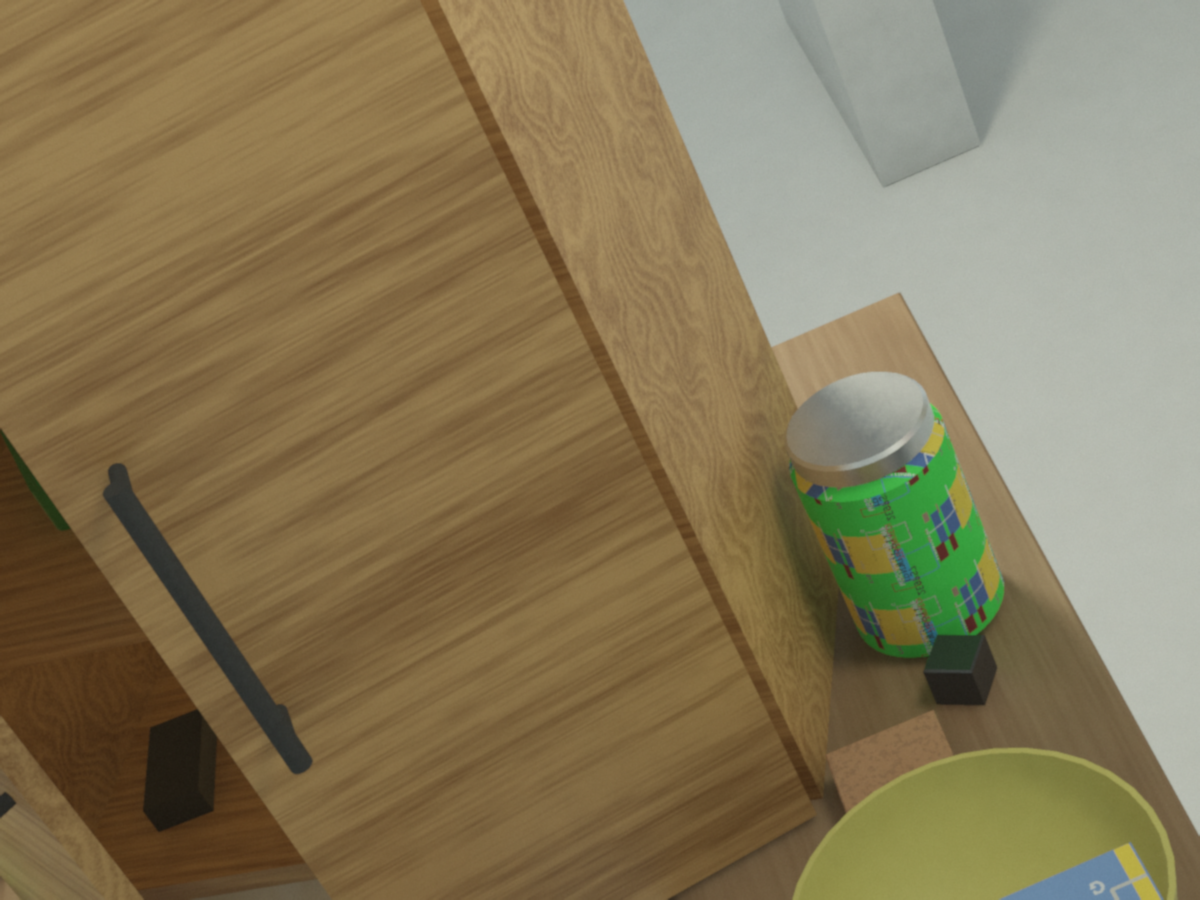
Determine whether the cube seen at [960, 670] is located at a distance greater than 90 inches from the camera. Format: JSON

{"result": false}

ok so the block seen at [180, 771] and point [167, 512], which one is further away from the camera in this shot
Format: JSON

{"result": "block seen at [180, 771]"}

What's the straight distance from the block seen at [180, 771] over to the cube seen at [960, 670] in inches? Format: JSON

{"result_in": 18.7}

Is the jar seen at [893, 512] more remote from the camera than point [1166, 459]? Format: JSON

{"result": false}

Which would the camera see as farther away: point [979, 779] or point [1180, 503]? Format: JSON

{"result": "point [1180, 503]"}

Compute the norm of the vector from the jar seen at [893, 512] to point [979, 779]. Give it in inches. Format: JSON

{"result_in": 5.8}

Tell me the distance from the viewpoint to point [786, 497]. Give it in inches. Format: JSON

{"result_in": 46.8}

